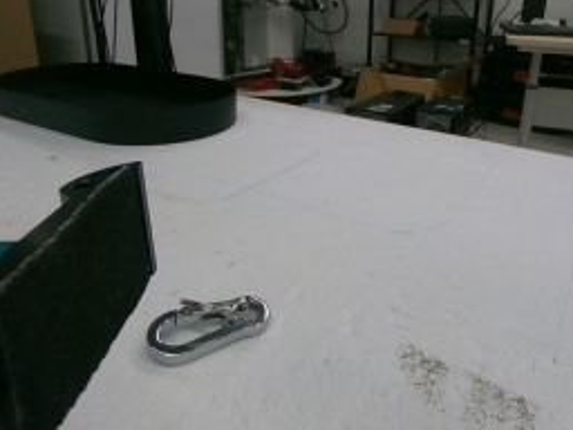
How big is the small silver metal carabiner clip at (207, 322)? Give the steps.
Actual size ≈ 4.7 cm
Opposite edges: (147, 347), (261, 300)
Size in the image = sqrt((261 - 147)^2 + (347 - 300)^2) = 123 px
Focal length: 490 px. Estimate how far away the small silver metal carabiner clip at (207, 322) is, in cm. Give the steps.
Depth = focal length * actual size / size in the image = 490 * 4.7 / 123 = 18.7 cm
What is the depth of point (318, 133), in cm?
45.6
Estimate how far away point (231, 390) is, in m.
0.170
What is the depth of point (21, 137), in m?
0.427
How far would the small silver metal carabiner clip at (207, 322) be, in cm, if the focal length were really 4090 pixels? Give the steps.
Depth = focal length * actual size / size in the image = 4090 * 4.7 / 123 = 156.3 cm
